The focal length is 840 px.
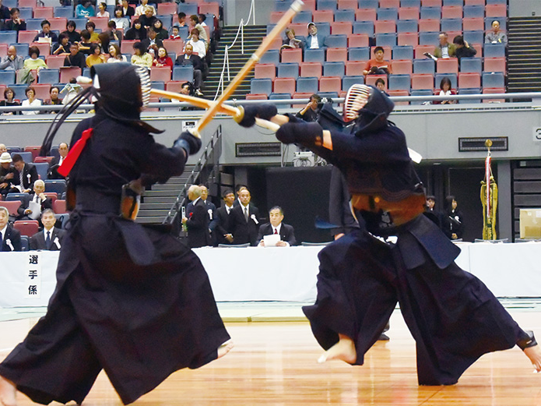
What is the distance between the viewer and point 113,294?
16.0 ft

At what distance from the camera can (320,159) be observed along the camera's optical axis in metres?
17.6

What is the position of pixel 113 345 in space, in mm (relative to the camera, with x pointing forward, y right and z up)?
(4795, -898, -813)

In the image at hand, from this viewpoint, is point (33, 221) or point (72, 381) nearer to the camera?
point (72, 381)

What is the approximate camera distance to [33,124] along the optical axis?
19179 mm

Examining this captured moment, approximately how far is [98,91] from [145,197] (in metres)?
13.0

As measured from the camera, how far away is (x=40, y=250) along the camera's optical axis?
1358 cm

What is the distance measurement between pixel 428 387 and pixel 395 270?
786 millimetres

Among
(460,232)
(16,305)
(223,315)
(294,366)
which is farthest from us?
(460,232)

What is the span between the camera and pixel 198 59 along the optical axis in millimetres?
20466

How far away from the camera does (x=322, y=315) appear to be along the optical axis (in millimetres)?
5502

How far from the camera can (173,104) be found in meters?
18.1

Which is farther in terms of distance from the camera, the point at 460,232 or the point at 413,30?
the point at 413,30

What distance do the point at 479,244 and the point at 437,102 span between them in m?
7.21

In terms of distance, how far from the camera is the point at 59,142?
62.5 feet

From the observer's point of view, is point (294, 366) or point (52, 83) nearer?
point (294, 366)

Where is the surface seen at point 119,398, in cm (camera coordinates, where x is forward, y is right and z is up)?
(536, -96, -125)

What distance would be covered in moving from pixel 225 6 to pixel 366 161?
2031cm

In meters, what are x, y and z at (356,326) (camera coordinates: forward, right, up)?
(5.50, 0.57, -0.81)

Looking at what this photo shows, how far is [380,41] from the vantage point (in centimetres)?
2090

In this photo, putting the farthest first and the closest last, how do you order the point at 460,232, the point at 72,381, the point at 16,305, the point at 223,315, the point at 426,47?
1. the point at 426,47
2. the point at 460,232
3. the point at 16,305
4. the point at 223,315
5. the point at 72,381

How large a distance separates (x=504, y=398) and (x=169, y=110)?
15189mm

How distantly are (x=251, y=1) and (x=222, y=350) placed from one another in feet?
68.0
